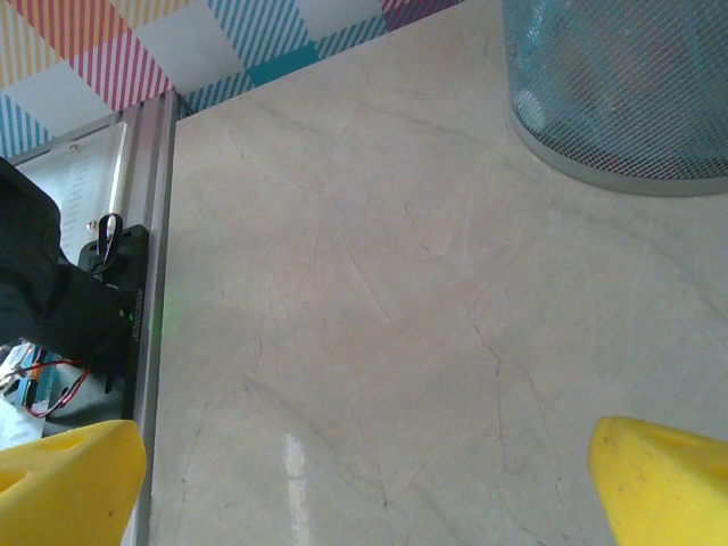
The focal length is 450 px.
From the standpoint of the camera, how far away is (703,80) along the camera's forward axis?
23.5cm

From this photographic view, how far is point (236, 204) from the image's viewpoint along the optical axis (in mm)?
399

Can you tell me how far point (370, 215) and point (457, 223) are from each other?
0.224 ft

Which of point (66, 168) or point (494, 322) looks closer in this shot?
point (494, 322)

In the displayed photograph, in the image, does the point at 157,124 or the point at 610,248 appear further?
the point at 157,124

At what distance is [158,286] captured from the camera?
1.243ft

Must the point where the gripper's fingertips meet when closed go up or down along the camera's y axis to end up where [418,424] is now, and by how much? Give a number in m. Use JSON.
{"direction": "down", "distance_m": 0.051}

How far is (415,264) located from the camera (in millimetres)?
311

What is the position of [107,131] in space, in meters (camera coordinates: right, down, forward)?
(-0.301, -0.172, 0.531)

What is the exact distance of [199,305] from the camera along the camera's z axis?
35.2cm

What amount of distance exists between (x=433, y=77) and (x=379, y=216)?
0.517 ft

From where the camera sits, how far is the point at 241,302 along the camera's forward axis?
1.120 ft

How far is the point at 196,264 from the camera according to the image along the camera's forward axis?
37.7 cm

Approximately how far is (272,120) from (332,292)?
8.66 inches

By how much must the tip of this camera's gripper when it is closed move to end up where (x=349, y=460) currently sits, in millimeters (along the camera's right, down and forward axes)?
(-7, 73, 166)

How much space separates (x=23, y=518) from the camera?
0.205ft

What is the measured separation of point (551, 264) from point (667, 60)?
12.4 cm

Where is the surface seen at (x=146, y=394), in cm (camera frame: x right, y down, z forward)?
(-15.5, 8.7, 32.4)

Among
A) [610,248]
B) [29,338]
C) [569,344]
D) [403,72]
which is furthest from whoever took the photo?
[403,72]

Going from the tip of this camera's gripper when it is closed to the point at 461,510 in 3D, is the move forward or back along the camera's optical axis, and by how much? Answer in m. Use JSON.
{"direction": "forward", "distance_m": 0.136}

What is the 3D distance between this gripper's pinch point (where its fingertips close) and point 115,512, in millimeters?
50

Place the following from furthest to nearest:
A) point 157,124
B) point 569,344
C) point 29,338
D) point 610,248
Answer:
point 157,124, point 29,338, point 610,248, point 569,344

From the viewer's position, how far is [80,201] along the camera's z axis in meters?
0.475

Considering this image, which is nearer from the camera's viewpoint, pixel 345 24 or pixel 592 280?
pixel 592 280

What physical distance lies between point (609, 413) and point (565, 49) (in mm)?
210

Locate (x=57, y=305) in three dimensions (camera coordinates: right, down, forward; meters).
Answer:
(-0.203, 0.021, 0.298)

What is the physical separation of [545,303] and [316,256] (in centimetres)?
16.4
